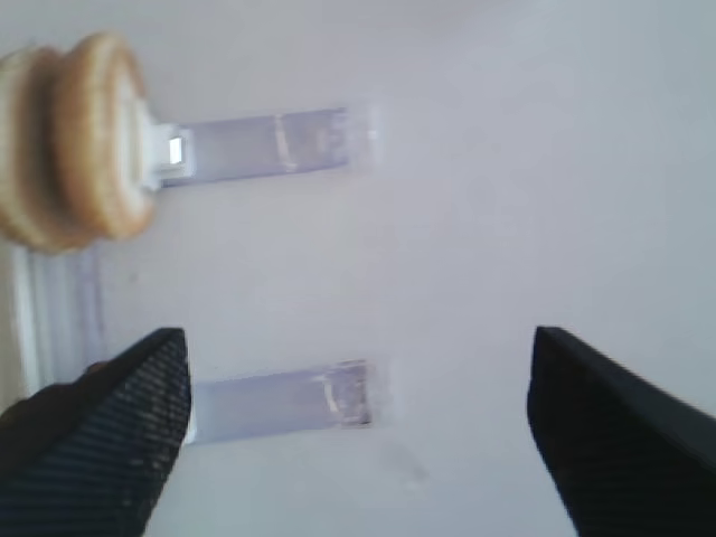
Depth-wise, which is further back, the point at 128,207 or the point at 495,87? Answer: Between the point at 128,207 and the point at 495,87, the one lying at greater depth is the point at 495,87.
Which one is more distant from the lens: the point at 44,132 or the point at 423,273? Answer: Of the point at 44,132 and the point at 423,273, the more remote from the camera is the point at 423,273.
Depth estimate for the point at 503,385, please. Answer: The point at 503,385 sits 0.318 m from the camera.
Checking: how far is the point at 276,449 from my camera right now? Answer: The z-distance from the camera to the point at 276,449 is 0.322 m.
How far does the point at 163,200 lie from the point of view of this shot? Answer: The image puts the point at 163,200 at a depth of 0.314 m.
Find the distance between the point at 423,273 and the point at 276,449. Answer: Measured in 3D, the distance from the point at 423,273 to the point at 276,449 is 0.134 m.
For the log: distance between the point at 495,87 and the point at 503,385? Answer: The point at 503,385 lies at a distance from the point at 495,87 of about 0.170 m.
